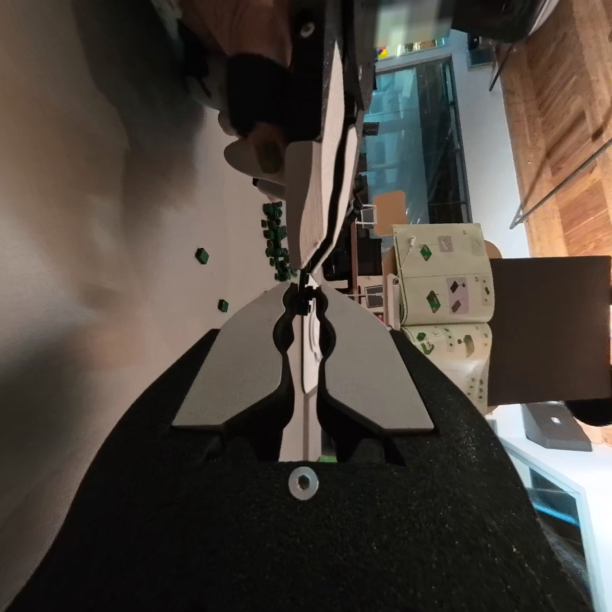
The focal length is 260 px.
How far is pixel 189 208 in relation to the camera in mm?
164

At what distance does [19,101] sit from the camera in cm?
8.3

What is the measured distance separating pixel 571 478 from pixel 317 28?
3.532m

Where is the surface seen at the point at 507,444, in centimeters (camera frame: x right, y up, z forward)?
(241.0, -165.6, 306.9)

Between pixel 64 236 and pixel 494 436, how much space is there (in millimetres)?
149

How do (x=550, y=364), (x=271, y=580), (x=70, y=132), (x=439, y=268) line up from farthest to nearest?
(x=550, y=364), (x=439, y=268), (x=70, y=132), (x=271, y=580)

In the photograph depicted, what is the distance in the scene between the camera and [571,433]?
9.078ft

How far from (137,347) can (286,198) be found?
0.100 metres

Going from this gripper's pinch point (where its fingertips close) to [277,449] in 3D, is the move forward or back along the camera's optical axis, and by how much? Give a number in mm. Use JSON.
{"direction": "forward", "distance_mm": 159}

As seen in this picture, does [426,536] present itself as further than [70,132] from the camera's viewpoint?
No

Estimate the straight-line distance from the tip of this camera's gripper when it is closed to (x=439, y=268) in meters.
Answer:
0.413

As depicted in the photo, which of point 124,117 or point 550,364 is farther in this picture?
point 550,364

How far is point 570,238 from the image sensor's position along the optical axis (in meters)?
3.249

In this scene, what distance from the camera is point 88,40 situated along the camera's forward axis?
10.5 centimetres

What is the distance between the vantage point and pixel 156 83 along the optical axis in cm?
14.0

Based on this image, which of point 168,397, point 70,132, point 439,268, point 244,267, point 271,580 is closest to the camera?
point 271,580

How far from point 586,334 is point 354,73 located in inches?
26.55

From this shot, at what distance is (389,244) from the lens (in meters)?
3.608

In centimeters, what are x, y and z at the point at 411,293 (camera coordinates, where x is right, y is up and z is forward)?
(18.9, 2.2, 45.9)

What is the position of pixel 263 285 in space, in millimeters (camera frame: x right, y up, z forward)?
(-47, 23, 282)

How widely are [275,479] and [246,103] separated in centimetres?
13.9

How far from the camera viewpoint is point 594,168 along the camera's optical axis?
111.29 inches

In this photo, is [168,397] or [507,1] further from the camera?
[507,1]

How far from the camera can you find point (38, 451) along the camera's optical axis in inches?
3.33

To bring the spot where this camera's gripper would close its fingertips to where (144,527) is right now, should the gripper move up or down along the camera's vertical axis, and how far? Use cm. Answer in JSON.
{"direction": "down", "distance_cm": 4.7}

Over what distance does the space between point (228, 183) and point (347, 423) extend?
0.699 ft

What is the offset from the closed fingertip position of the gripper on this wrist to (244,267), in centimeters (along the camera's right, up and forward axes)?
(-5.7, 2.6, 9.5)
